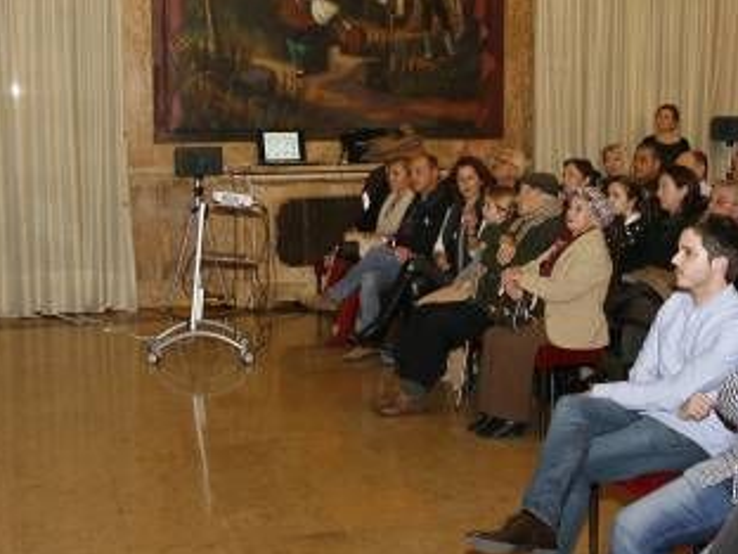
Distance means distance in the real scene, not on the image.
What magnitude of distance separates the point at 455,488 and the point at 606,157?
5.38 m

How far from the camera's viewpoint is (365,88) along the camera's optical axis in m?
10.5

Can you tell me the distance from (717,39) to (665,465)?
8122mm

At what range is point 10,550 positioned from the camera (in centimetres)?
479

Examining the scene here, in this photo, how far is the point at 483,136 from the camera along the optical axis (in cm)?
1090

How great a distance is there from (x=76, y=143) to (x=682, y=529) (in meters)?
7.31

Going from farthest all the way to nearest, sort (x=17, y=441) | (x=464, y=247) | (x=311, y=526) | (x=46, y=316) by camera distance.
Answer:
(x=46, y=316)
(x=464, y=247)
(x=17, y=441)
(x=311, y=526)

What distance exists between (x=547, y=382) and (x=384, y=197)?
122 inches

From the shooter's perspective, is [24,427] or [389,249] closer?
[24,427]

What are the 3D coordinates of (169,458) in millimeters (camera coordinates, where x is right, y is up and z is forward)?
(-947, -857, 5965)

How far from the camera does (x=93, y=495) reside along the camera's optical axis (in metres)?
5.43

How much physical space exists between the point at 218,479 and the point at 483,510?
1215 millimetres

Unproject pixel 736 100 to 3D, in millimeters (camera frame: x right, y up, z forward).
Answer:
(3357, 1609, 11501)

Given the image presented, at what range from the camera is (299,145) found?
10.1m

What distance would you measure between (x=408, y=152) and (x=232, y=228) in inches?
78.8

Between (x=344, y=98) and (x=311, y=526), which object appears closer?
(x=311, y=526)

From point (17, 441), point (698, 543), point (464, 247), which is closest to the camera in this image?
point (698, 543)

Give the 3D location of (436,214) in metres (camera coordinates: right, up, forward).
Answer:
(0.43, 0.40, 8.10)

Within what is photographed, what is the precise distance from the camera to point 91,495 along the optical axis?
543 cm

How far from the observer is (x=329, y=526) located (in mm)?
5049

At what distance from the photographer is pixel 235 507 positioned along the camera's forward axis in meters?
5.27

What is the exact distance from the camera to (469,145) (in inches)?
427
